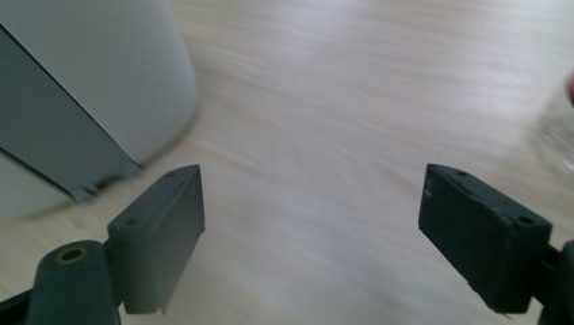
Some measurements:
### Next, the distance between the spot at [460, 110] and the spot at [248, 94]. In cm, please. Use a full sentence.
Measured point to point, the spot at [460, 110] and the spot at [248, 94] are 14.6 centimetres apart.

### Next, the distance between the spot at [446, 266] and the spot at [536, 144]. In cm, please. Use a full sentence.
Measured point to point, the spot at [446, 266] and the spot at [536, 144] are 9.8 centimetres apart.

### Next, the distance between the spot at [150, 153] and the spot at [482, 310]. In cm, please. Use a full sentence.
Measured point to point, the spot at [150, 153] and the spot at [482, 310] are 19.6 centimetres apart.

### As seen in the photo, which lies farther from the camera: the spot at [248, 94] or the spot at [482, 310]? Use a full sentence.
For the spot at [248, 94] versus the spot at [482, 310], the deeper object is the spot at [248, 94].

### Range to the spot at [446, 266]? In cm, please. Use a full sentence.
From the viewpoint of this photo, the spot at [446, 266] is 14.0 centimetres away.

### What's the range from the camera to the spot at [214, 164]? In cm, please. Use a full sentence.
The spot at [214, 164] appears at a camera distance of 18.6 centimetres.

### Give me the depth of the spot at [150, 153]. In cm, please. Use a full sentence.
By my estimate, the spot at [150, 153] is 18.7 centimetres from the camera.

